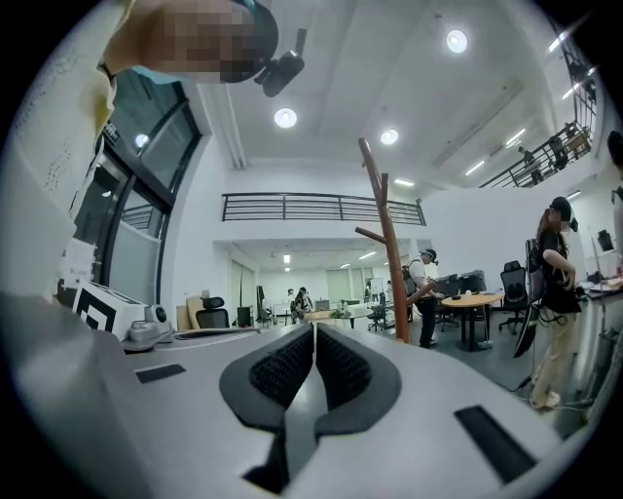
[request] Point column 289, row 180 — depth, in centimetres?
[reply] 413 cm.
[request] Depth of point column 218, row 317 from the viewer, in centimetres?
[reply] 168 cm.
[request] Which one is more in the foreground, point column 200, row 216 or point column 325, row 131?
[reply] Point column 200, row 216.
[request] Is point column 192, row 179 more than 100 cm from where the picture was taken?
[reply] Yes.
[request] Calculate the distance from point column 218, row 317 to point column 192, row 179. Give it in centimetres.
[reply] 246 cm.
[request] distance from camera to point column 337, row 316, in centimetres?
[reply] 240 cm.
